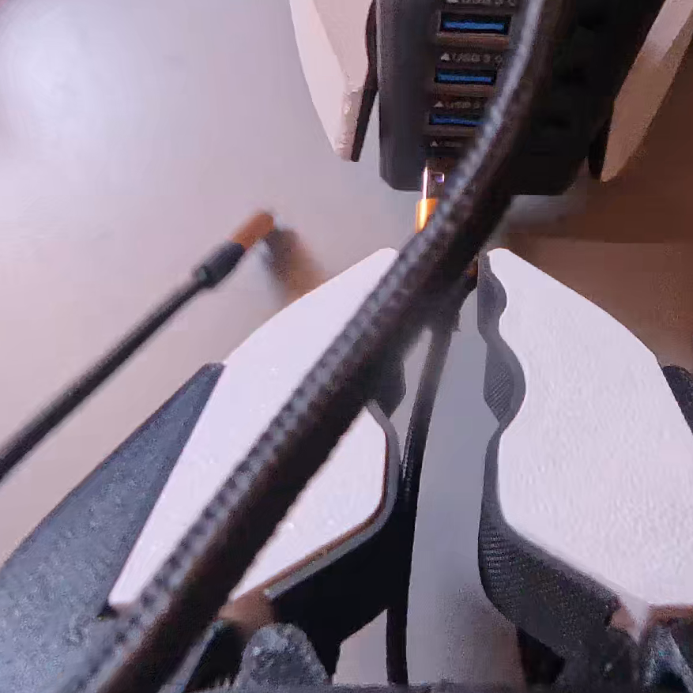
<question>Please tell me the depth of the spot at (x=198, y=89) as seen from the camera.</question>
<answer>about 7.8 inches</answer>
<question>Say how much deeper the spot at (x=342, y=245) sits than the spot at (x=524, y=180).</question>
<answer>about 1.4 inches</answer>
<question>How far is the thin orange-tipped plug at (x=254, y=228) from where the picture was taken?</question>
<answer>about 7.2 inches</answer>
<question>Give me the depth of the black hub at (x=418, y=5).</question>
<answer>about 4.0 inches</answer>
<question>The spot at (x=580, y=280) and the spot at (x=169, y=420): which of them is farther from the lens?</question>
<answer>the spot at (x=580, y=280)</answer>
